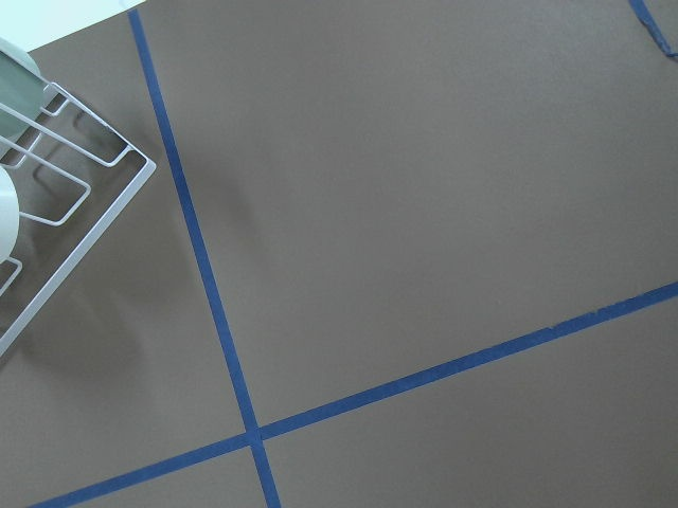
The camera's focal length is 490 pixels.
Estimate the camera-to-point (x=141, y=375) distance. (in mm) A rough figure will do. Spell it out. Three hundred ninety-one millimetres.
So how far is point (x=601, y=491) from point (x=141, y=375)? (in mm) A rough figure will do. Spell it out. Three hundred forty-six millimetres.
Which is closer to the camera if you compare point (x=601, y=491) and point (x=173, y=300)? Point (x=601, y=491).
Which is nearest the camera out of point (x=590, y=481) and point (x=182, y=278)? Point (x=590, y=481).
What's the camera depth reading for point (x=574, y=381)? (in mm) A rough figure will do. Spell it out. Three hundred forty-nine millimetres.
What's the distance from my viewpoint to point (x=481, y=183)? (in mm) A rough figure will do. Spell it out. Three hundred eighty-two millimetres.
